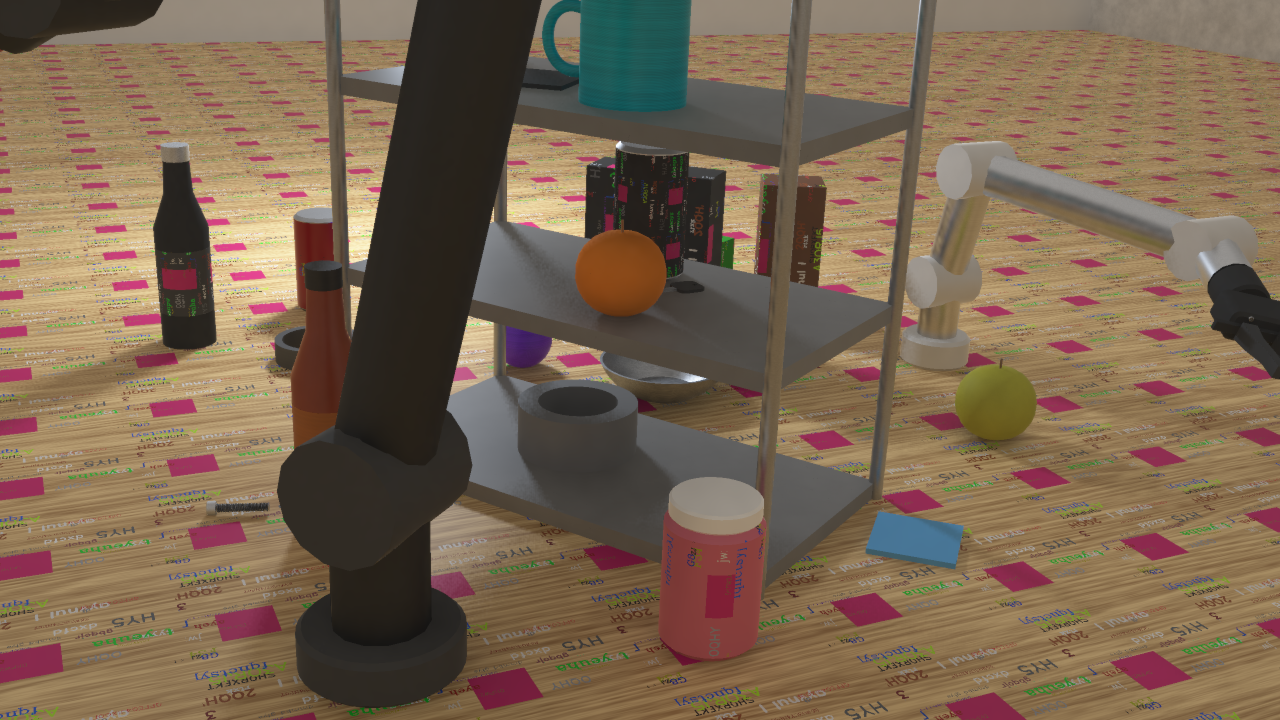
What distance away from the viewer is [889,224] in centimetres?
224.8

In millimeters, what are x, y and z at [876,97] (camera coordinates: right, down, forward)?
(614, -682, 3525)

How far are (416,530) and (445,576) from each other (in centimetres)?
18.6

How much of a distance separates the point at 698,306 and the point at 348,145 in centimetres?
168.2

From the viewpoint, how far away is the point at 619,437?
4.118ft

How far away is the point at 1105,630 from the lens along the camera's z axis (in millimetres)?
1052

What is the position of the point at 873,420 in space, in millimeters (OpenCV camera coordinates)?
(248, 64, 1438)

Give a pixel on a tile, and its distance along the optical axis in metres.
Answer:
[915, 540], 1.171 metres

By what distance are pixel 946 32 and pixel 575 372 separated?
3.938 m

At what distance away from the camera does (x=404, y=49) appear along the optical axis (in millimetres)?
4038

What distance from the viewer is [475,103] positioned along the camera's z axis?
0.776m

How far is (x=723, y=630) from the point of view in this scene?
0.974 m

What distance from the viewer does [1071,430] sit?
1.433 meters

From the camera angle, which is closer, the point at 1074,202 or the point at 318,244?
the point at 1074,202

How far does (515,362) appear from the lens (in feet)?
4.991

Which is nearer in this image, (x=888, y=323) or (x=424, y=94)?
(x=424, y=94)

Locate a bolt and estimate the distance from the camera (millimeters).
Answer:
[235,507], 1174 millimeters

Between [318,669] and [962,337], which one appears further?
[962,337]

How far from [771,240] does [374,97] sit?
25.26 inches
